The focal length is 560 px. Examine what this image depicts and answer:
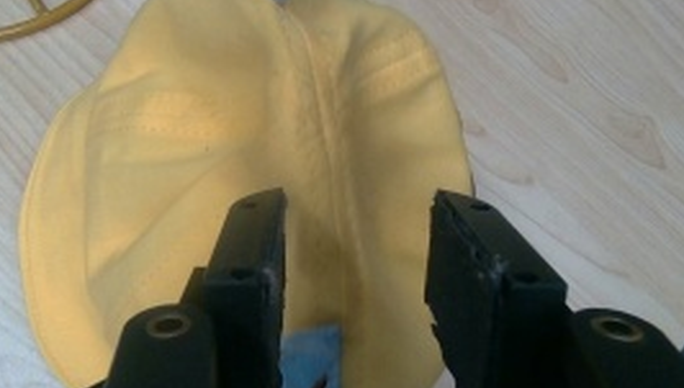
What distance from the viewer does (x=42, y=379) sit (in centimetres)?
21.1

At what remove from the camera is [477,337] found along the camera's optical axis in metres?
0.080

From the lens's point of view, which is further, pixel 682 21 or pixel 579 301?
pixel 682 21

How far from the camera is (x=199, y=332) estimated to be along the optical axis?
2.63 inches

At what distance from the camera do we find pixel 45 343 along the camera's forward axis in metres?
0.211

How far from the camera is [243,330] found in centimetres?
7.3

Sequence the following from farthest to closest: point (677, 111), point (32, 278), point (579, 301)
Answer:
point (677, 111) > point (579, 301) > point (32, 278)

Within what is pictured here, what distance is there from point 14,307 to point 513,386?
20.9 centimetres

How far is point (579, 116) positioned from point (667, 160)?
53mm

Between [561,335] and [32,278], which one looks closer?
[561,335]

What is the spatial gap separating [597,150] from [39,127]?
0.270 meters

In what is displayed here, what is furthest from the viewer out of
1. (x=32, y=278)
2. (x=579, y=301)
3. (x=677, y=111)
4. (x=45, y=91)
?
(x=677, y=111)

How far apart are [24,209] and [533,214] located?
0.232m

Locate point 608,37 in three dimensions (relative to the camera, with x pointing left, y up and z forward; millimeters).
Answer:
(-144, 85, 317)

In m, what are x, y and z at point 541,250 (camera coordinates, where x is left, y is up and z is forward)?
(-0.095, -0.027, 0.276)

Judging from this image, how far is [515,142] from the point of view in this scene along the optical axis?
28.7cm

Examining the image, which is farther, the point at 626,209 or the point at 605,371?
the point at 626,209

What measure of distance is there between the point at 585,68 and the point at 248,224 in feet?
0.890

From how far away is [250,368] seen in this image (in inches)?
2.92

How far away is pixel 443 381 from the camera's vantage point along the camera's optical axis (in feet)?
0.815

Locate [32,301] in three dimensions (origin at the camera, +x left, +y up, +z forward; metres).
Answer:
(0.124, -0.043, 0.213)

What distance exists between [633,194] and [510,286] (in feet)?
0.837

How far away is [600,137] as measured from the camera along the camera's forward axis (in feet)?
0.982
